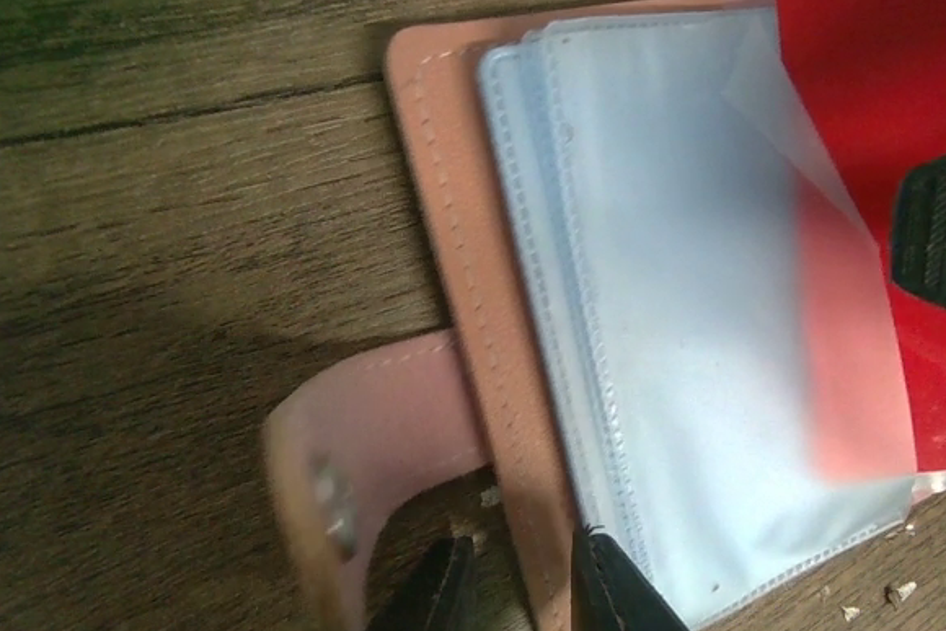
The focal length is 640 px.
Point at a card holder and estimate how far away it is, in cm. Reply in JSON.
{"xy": [656, 180], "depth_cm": 9.8}
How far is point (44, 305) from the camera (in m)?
0.076
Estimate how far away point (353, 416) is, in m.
0.089
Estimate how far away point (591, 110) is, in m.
0.093
